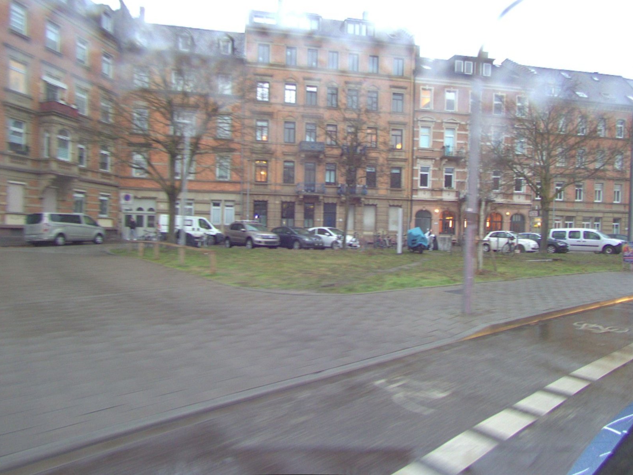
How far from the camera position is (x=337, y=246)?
70.0ft

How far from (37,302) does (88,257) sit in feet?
30.0

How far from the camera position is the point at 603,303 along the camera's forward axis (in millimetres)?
9609

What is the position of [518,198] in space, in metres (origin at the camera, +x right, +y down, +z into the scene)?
(20.17, -3.82, 40.15)

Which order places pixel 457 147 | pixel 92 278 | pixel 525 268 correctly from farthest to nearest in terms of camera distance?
pixel 457 147, pixel 525 268, pixel 92 278

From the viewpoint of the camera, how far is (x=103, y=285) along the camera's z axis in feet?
27.6

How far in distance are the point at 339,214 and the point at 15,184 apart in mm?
24632

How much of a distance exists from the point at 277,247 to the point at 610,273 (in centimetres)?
1538

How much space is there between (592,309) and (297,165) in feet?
94.1

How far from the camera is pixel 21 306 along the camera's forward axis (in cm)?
630

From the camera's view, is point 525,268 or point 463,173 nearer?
point 525,268

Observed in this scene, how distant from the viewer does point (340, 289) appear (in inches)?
356

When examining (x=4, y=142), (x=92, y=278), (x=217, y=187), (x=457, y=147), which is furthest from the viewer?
(x=457, y=147)

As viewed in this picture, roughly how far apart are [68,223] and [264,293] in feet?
69.6

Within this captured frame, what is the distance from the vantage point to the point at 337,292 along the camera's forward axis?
28.7 feet

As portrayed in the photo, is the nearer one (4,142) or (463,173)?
(4,142)

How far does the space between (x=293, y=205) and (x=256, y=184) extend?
660 centimetres

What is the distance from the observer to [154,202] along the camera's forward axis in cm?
3352

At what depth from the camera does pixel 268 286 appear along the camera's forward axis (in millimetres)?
9078

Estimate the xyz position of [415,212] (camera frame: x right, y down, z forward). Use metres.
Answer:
(9.48, -2.33, 38.06)

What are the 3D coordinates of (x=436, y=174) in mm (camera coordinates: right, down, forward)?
(11567, -5831, 38341)

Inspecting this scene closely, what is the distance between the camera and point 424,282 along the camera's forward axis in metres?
10.9

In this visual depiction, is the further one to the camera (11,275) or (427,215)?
(427,215)
